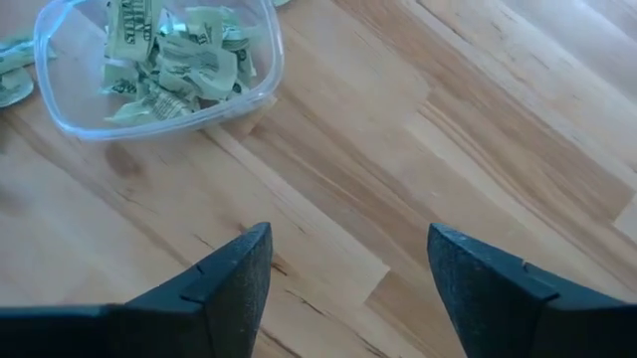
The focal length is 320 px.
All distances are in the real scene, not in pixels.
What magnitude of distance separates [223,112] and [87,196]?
0.117 meters

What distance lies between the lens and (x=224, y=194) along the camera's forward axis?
23.6 cm

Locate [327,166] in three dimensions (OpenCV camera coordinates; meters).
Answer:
(0.003, -0.009, 0.241)

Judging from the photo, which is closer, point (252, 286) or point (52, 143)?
point (252, 286)

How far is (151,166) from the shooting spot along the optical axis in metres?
0.237

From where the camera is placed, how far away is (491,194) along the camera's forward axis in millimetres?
243

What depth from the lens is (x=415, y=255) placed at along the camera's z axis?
9.31 inches

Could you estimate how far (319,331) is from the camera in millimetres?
229

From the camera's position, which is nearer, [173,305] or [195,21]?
[173,305]

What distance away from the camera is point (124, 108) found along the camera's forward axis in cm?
22.8

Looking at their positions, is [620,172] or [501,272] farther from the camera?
[620,172]

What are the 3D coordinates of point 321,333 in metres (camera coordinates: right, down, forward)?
(-0.002, 0.109, 0.229)

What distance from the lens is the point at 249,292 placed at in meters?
0.082

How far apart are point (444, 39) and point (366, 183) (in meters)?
0.131

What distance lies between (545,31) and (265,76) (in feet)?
0.744

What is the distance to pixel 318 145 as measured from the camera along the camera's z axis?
242 mm

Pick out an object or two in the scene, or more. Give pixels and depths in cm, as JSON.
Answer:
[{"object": "container", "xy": [159, 60], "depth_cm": 21.6}]

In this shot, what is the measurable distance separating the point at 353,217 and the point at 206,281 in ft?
0.581
